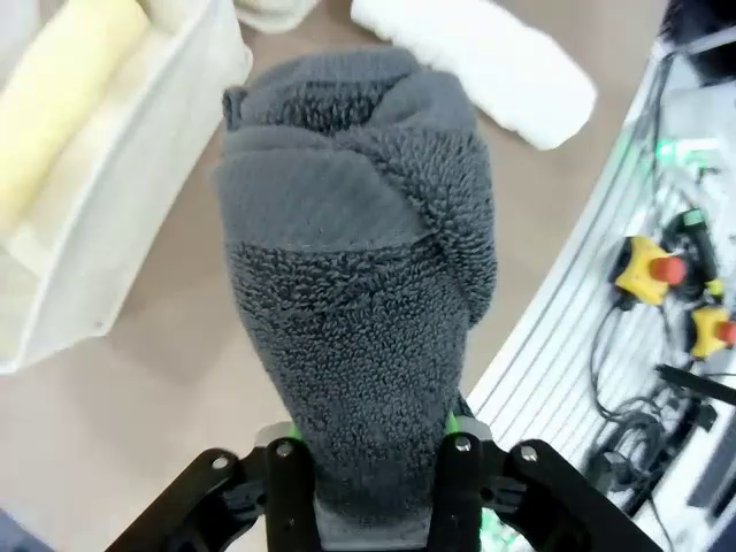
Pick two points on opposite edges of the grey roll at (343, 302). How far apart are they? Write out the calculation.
Real span ≈ 5.9 cm
Endpoints: (240, 314), (494, 287)
Span in pixels = √((494 - 240)² + (314 - 287)²) = 255 px
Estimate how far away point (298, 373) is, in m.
0.094
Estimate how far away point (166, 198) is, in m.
0.296
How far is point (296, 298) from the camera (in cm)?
8.6
